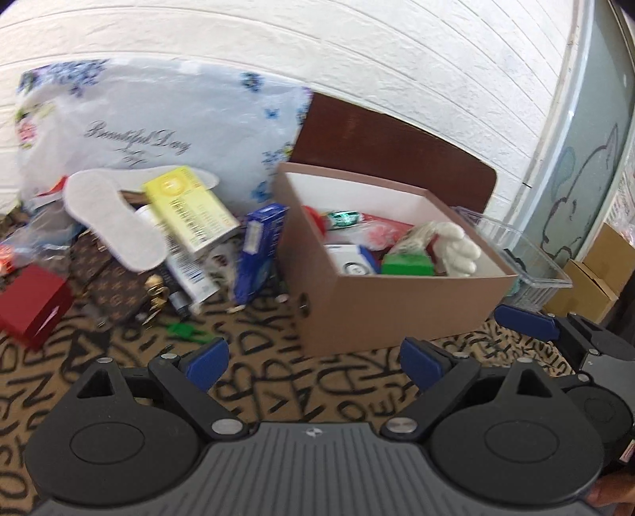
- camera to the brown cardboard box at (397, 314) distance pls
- 0.297m
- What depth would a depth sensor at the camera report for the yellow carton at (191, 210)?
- 0.318m
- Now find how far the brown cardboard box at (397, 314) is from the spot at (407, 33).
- 0.477m
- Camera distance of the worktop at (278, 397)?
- 0.251m
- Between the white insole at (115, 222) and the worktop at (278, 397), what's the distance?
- 0.260m
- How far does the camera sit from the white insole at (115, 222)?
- 0.281m
